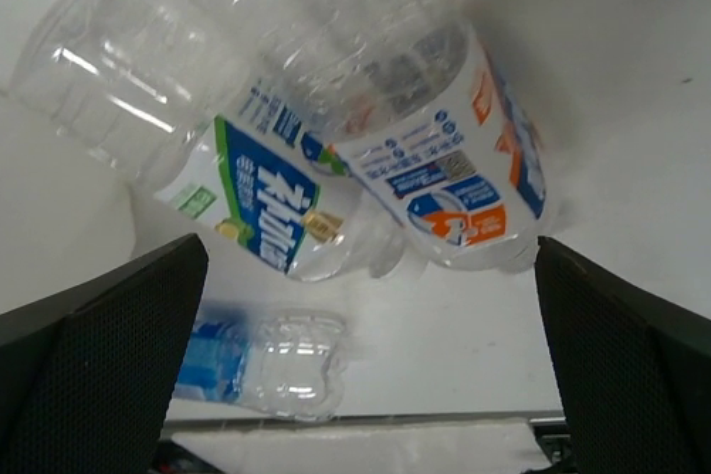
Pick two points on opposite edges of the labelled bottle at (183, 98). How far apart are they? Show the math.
Real size ≈ 19.6 cm
Edge pixels: (57, 4), (401, 260)
Size in the image = √((401 - 57)² + (260 - 4)²) = 429 px
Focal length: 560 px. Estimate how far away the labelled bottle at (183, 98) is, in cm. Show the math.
Distance = focal length × real size / size in the image = 560 × 19.6 / 429 = 25.6 cm
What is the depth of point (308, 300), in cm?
39.4
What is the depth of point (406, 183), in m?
0.21
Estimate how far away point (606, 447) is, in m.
0.10
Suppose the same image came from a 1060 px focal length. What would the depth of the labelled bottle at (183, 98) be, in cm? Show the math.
Distance = focal length × real size / size in the image = 1060 × 19.6 / 429 = 48.4 cm
